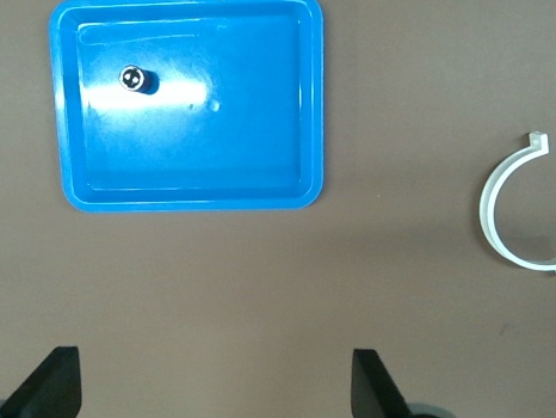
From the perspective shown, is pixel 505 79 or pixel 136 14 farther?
pixel 505 79

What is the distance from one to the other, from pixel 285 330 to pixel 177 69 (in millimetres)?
380

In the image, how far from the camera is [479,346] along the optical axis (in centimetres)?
66.7

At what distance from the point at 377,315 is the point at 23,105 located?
21.81 inches

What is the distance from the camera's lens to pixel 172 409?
0.667 m

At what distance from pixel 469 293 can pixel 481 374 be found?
0.123 m

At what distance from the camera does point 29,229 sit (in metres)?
0.609

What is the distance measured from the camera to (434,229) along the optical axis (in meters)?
0.633

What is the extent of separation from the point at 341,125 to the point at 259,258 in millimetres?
207

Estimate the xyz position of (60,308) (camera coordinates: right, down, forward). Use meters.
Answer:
(-0.307, 0.141, 0.632)

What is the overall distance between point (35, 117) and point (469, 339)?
26.11 inches

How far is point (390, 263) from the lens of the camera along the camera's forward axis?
639 millimetres

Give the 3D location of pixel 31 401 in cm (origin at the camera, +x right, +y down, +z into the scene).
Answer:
(-6.3, 4.9, 11.4)

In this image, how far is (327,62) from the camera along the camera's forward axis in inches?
23.10

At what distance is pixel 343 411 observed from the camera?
0.678 m

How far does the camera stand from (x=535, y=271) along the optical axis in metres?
0.650

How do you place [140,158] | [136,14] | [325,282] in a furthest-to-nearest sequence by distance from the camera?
1. [325,282]
2. [140,158]
3. [136,14]

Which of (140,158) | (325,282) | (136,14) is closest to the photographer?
(136,14)

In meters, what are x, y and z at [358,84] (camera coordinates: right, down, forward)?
(0.101, -0.159, 0.593)

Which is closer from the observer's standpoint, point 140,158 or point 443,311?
point 140,158

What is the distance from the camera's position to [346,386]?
2.201 ft

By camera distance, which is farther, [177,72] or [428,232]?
[428,232]

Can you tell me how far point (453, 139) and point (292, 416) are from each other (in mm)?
446
